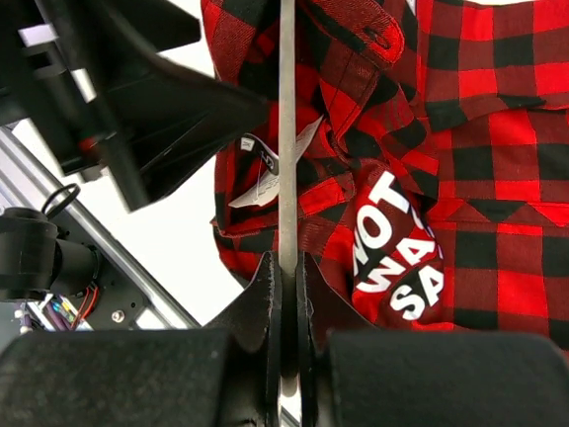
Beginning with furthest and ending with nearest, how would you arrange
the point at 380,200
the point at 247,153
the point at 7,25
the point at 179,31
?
the point at 380,200
the point at 247,153
the point at 179,31
the point at 7,25

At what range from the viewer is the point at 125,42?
0.13 metres

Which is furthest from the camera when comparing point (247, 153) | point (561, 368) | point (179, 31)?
point (247, 153)

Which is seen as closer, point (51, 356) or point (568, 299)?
point (51, 356)

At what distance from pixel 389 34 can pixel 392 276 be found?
22.6 centimetres

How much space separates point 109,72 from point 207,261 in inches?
13.07

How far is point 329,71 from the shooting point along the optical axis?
23.1 cm

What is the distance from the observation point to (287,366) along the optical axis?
11.2 cm

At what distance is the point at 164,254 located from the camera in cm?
46.6

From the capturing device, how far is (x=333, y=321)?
0.274ft

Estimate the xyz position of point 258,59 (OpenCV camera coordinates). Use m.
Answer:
(-0.014, -0.085, 0.213)

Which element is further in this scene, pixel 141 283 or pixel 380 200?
pixel 141 283

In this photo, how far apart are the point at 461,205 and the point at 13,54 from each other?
381 millimetres

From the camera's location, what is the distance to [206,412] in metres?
0.04

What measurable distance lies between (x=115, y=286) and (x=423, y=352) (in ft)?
1.60

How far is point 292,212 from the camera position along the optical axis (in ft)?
0.45

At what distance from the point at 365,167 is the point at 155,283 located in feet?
0.95

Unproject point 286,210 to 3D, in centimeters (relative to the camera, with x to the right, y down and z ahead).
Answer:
(0.1, -0.1, 13.5)

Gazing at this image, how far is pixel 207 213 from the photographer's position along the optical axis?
46.5 centimetres

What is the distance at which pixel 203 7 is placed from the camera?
20.1cm

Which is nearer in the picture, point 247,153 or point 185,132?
point 185,132

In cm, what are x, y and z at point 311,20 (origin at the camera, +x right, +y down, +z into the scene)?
(1.5, -10.3, 20.5)

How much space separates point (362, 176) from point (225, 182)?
0.413 ft
